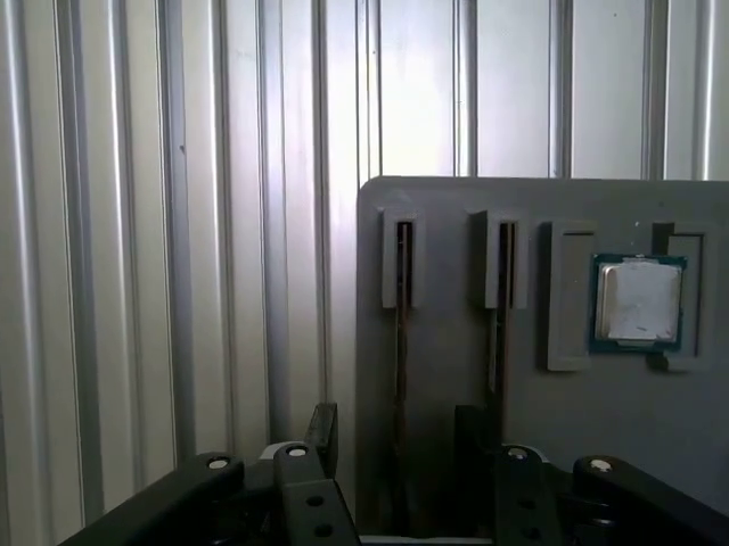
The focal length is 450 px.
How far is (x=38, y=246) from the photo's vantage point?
180mm

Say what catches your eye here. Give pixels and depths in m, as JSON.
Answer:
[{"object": "ribbed desk", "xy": [137, 226], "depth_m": 0.181}, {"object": "processor", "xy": [639, 299], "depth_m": 0.167}, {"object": "ram", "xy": [400, 341], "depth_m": 0.174}, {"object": "grey holder block", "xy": [457, 199], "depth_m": 0.174}]

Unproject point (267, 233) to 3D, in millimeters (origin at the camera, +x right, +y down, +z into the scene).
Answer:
(-40, -18, 182)

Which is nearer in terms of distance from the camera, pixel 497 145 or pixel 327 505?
pixel 327 505

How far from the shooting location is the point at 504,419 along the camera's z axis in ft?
0.573

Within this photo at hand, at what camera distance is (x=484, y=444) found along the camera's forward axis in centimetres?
11.9

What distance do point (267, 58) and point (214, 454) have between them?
0.485 feet

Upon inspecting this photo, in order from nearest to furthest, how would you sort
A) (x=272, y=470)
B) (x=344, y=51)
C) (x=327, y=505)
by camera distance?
(x=327, y=505) → (x=272, y=470) → (x=344, y=51)

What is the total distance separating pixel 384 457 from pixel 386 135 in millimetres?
130

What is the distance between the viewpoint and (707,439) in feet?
0.602

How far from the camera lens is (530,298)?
175 mm

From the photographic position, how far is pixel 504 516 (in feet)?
0.266

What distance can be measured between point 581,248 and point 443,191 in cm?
5.6

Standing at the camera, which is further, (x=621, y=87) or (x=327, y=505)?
(x=621, y=87)

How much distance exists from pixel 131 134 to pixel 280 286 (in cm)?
8.5

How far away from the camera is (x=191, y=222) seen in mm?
181

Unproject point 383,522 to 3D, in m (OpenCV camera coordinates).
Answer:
(0.007, 0.100, 0.182)

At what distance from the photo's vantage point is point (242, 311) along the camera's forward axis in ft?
0.602
